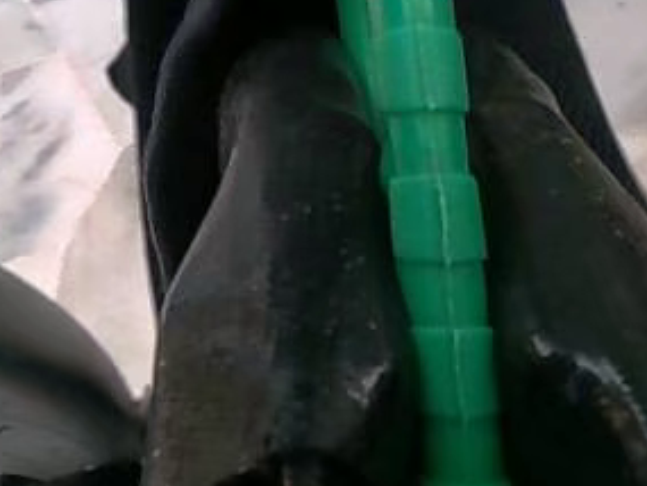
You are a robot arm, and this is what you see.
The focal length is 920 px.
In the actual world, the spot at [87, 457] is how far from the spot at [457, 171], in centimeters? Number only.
41
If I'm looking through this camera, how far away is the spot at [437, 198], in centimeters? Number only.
6
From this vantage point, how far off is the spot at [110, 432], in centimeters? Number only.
45
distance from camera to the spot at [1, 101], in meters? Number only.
1.14
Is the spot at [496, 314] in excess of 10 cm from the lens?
no
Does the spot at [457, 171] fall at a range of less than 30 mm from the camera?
no
